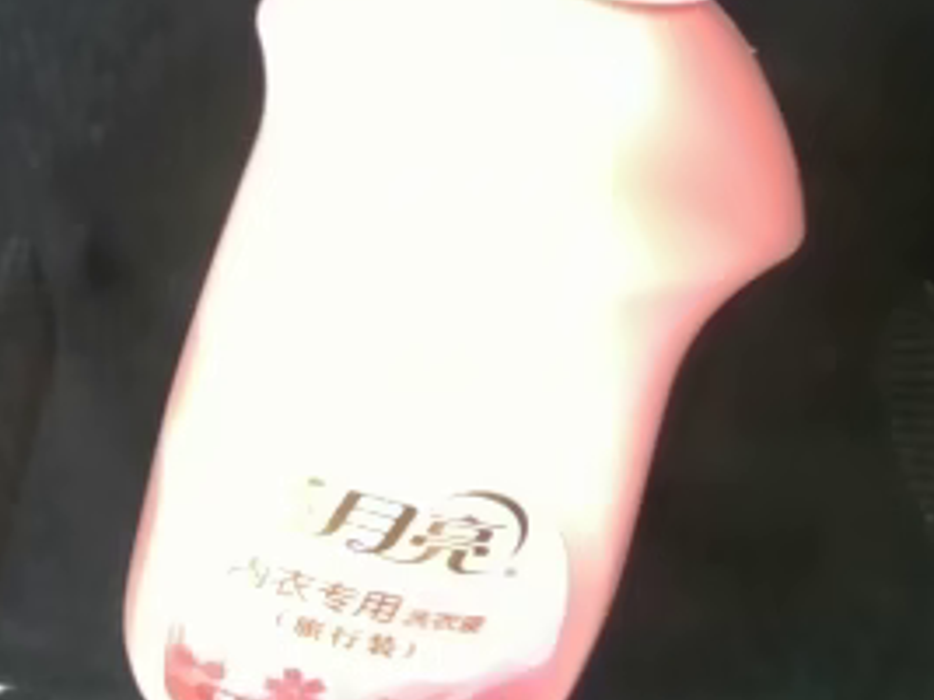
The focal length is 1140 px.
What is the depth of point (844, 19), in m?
0.11
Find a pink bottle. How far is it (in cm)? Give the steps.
Position in the image: (515, 204)
Endpoints: (244, 187), (724, 298)
Size in the image = sqrt((724 - 244)**2 + (298 - 187)**2) = 493 px
Physical size ~ 4.2 cm
Depth = focal length * physical size / size in the image = 1140 * 4.2 / 493 = 9.7 cm
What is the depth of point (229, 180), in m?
0.12
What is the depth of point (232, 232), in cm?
10.3
